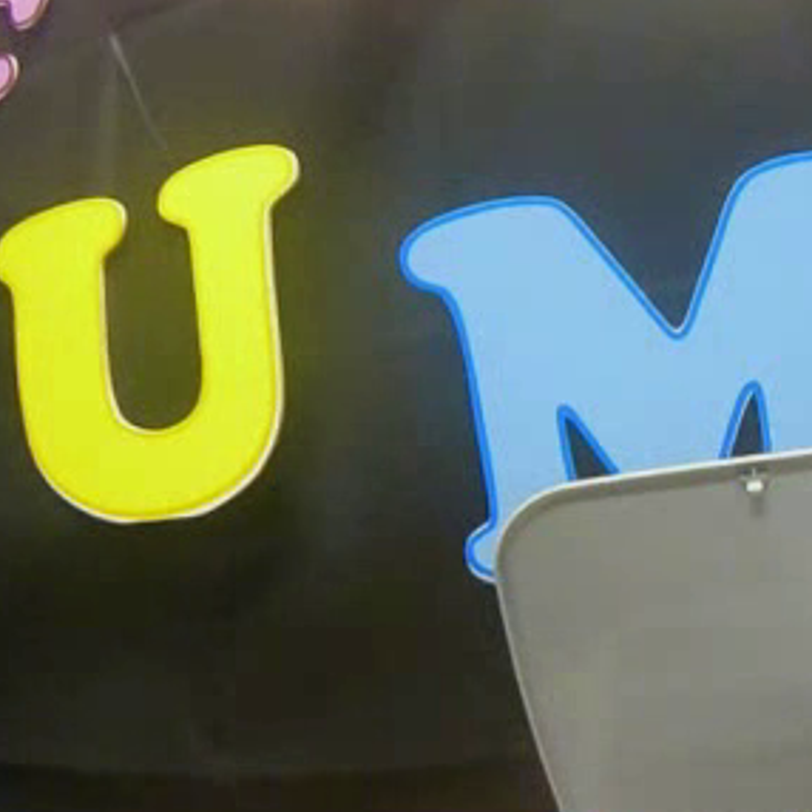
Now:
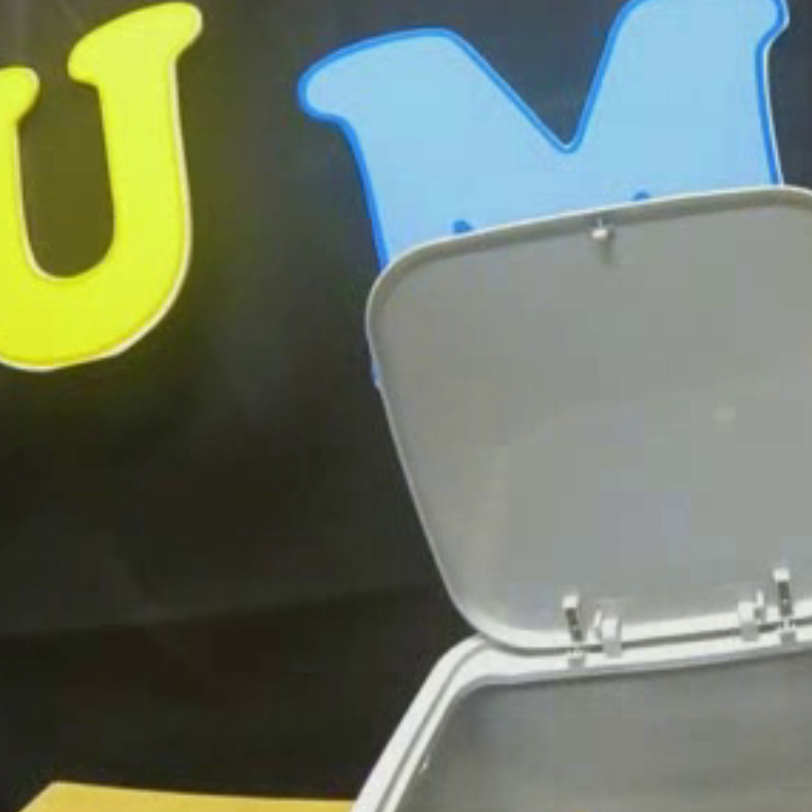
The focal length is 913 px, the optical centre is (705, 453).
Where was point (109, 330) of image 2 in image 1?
[193, 490]
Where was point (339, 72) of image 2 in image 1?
[442, 238]
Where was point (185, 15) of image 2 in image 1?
[281, 159]
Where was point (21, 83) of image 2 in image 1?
[108, 216]
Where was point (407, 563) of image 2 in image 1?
[498, 748]
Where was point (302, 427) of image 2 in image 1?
[394, 598]
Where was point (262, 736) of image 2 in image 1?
out of view
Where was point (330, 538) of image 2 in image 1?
[419, 709]
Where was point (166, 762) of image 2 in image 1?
out of view
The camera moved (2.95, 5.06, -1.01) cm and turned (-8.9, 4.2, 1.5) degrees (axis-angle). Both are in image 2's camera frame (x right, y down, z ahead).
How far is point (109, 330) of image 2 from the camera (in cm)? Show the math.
Same point in image 1: (193, 490)
Lens distortion: too large to triangulate
Depth ≈ 59.5 cm
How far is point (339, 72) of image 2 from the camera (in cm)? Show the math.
Same point in image 1: (442, 238)
Lens distortion: too large to triangulate
Depth ≈ 56.3 cm
